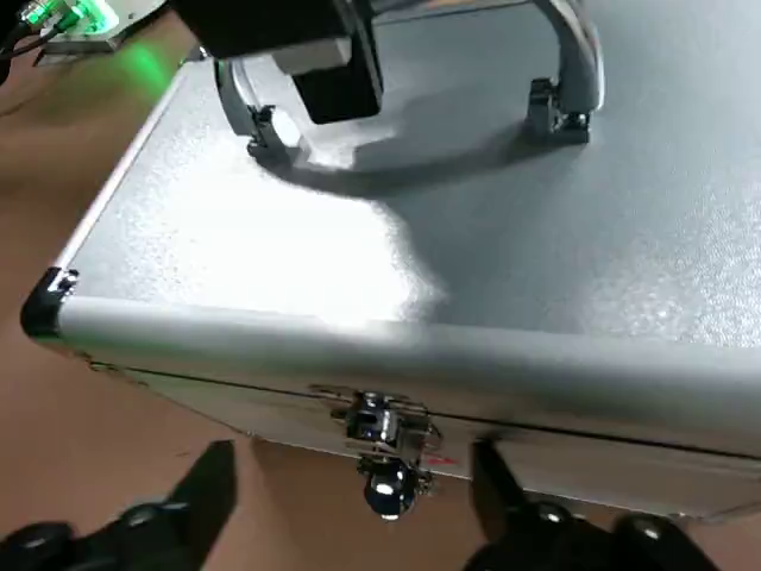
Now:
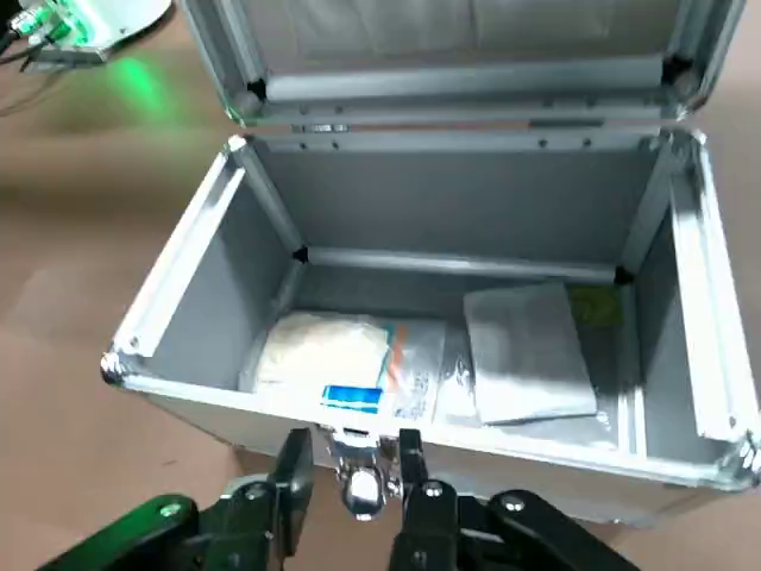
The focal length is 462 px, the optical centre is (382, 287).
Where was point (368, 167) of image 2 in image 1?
hidden
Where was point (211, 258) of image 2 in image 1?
hidden
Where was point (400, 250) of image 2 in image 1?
hidden
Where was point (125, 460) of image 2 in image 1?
[138, 454]
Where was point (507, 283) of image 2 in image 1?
hidden
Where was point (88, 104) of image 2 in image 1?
[99, 92]
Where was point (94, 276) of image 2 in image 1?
hidden
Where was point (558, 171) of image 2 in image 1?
hidden
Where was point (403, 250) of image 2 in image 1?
hidden
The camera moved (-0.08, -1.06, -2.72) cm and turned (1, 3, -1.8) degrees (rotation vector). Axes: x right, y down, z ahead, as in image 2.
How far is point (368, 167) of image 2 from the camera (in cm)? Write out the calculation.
Match in image 1: hidden, so can't triangulate
Estimated depth ≈ 27.1 cm
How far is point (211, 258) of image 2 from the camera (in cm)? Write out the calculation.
Match in image 1: hidden, so can't triangulate
Estimated depth ≈ 25.1 cm
